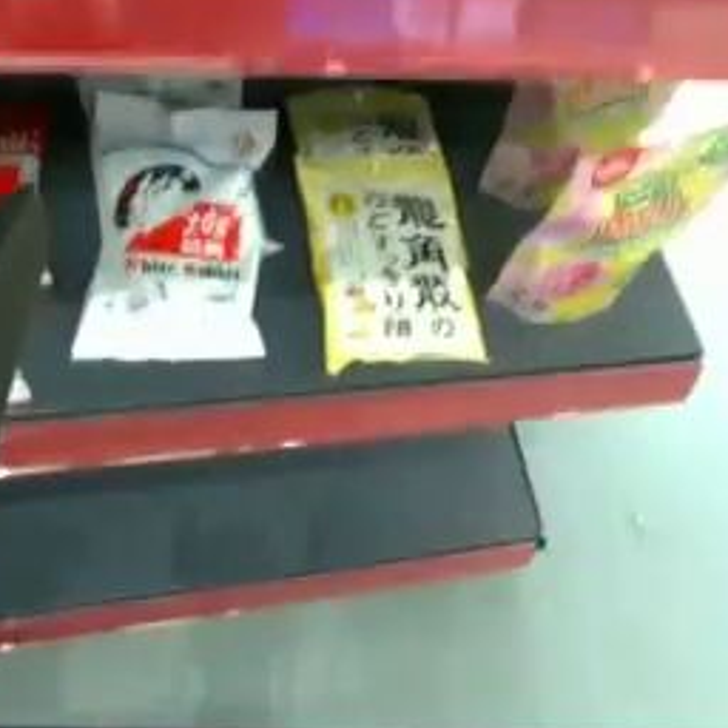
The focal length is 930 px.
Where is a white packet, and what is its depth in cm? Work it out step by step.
Location: (169, 305)
Opposite edges: (167, 358), (180, 111)
Span in the image = √((180 - 167)² + (358 - 111)²) = 247 px
Physical span ≈ 19.6 cm
Depth = focal length × physical span / span in the image = 930 × 19.6 / 247 = 73.8 cm
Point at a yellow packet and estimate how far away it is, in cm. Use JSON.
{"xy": [635, 191], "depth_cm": 69.1}
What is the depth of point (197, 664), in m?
1.11
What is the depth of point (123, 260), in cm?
70.8
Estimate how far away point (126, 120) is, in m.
0.74
